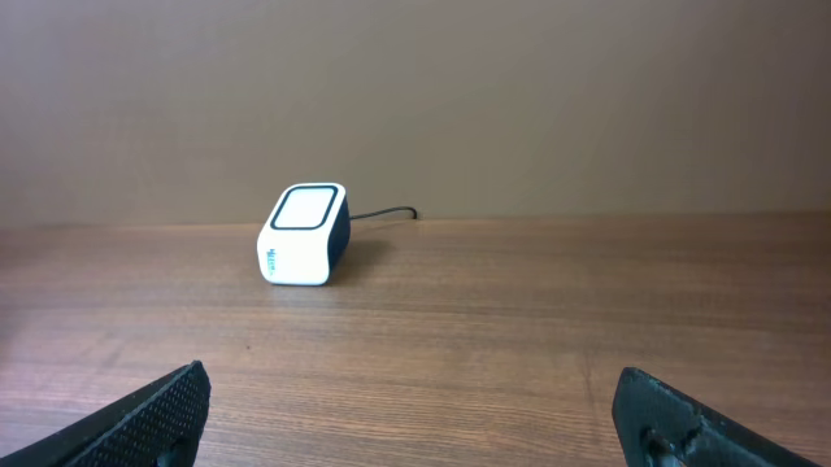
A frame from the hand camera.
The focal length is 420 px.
[request] Relative to the TCP, is the scanner off to the right? (Y/N)
[reply] N
[request] How far away along the pointing direction is the scanner from the gripper fingertips? Use centimeters. Roughly is fine.
[reply] around 37cm
